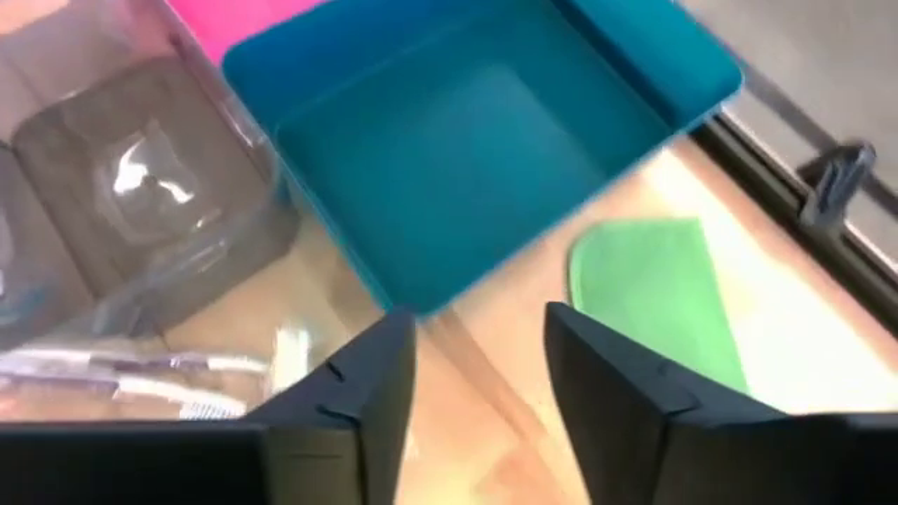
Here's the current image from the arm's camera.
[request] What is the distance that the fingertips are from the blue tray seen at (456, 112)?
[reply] Approx. 24.0 cm.
